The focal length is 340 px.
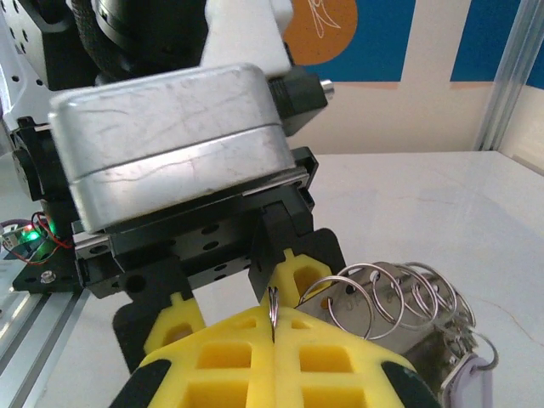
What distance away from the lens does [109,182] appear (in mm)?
68

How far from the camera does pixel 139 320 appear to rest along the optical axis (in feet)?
0.338

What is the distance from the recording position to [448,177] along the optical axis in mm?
587

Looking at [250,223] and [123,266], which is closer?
[123,266]

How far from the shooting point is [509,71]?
0.673 metres

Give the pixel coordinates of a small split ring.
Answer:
(274, 308)

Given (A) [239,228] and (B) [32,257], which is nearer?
(A) [239,228]

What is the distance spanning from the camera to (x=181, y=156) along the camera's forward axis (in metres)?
0.068

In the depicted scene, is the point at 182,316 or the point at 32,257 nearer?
the point at 182,316

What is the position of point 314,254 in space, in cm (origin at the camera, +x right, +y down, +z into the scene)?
(1.6, 1.9, 12.3)

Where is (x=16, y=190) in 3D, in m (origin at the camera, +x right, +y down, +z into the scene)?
(-0.409, -0.021, 0.533)

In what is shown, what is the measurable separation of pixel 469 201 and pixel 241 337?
1.786 feet

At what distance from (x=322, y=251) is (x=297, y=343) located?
57 millimetres

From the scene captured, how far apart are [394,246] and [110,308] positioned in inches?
12.83

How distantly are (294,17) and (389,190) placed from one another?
35.3 centimetres

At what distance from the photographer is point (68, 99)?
0.066 meters

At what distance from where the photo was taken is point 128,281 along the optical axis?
0.109 metres

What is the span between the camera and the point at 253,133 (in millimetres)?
71
